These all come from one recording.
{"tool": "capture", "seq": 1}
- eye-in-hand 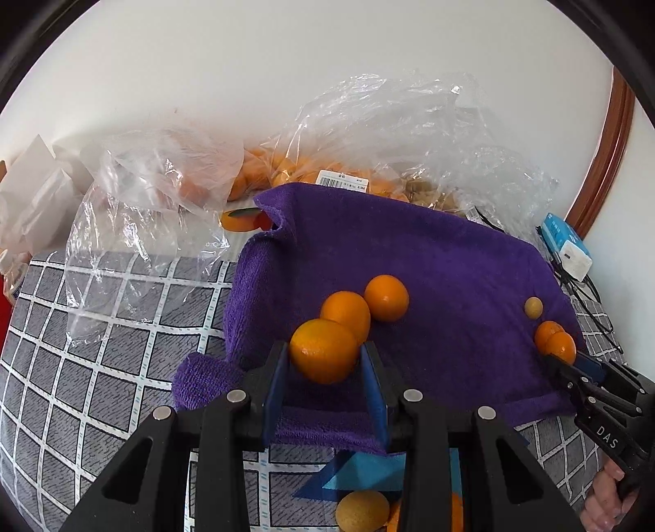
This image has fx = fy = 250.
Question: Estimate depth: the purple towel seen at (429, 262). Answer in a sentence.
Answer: I'd estimate 231 mm.

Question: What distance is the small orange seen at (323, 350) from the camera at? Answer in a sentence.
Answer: I'd estimate 105 mm.

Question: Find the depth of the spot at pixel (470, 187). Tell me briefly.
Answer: About 282 mm from the camera.

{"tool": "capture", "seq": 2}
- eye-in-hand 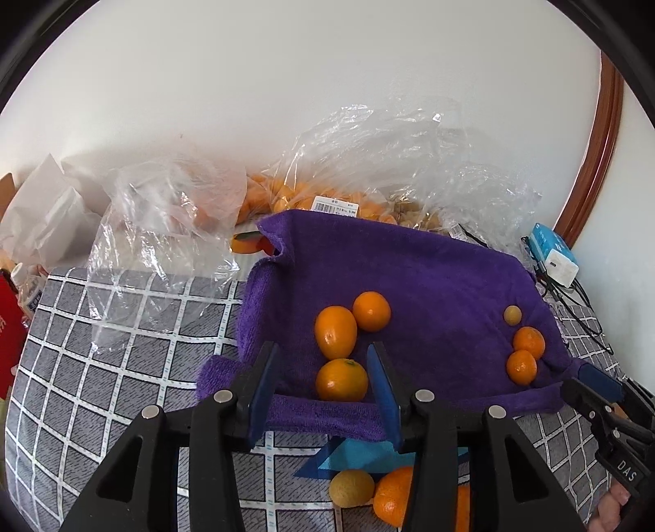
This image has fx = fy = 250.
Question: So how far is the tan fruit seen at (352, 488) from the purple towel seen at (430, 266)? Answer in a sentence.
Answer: It comes to 250 mm.

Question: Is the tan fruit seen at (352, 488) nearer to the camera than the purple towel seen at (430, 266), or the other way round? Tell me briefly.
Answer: The tan fruit, I think.

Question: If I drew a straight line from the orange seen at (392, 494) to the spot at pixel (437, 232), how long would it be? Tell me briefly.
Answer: Looks like 294 mm.

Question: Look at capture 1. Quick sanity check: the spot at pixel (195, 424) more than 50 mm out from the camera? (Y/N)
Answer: Y

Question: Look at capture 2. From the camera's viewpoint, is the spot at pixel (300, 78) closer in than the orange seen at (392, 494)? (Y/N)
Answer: N

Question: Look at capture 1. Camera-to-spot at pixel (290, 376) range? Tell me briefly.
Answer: Roughly 136 mm from the viewpoint.

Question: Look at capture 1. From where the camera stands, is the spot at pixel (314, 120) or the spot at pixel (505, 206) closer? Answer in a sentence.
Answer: The spot at pixel (314, 120) is closer to the camera.

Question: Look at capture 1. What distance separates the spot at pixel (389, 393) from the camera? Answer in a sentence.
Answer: The spot at pixel (389, 393) sits about 78 mm away.

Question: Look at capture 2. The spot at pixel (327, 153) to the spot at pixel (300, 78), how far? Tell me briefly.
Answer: approx 126 mm

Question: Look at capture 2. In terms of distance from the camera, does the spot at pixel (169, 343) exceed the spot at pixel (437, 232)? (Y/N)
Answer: N

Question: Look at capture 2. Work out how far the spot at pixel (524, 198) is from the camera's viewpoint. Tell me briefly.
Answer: Close to 287 mm.

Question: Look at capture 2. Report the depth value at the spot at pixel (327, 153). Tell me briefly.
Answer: Estimated at 304 mm.

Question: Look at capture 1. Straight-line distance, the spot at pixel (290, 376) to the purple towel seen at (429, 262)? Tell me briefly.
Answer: Roughly 172 mm in a straight line.

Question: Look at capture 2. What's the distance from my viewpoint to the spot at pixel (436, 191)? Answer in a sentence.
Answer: It's 326 mm away.

